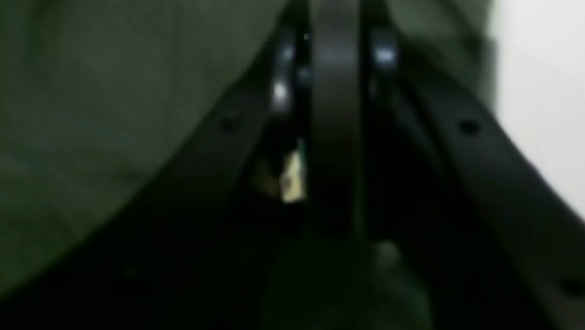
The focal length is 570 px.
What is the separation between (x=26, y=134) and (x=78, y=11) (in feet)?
0.125

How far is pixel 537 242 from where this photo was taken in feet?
0.199

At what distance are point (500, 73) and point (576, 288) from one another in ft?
0.325

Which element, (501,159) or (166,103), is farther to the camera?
(166,103)

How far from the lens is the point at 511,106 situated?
14.7 centimetres

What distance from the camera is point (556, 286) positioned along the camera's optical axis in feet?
0.182

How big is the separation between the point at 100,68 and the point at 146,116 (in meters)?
0.017

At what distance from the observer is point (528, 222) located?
0.208 ft

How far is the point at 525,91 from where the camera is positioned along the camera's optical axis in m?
0.144

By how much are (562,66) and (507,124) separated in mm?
21

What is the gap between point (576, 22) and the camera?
5.36 inches

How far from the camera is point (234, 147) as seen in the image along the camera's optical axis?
8.0 cm

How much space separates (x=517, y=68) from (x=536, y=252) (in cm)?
9.6

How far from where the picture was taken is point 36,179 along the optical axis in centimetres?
16.6

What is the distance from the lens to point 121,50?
0.151 m

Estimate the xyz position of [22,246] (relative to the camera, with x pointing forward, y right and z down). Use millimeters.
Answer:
(172, -75, 22)

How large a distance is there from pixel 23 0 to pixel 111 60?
2.7cm

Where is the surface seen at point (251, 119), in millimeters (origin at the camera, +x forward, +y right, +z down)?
(85, -6, -7)

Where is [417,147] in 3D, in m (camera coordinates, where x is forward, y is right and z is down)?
(0.082, 0.018, -0.003)
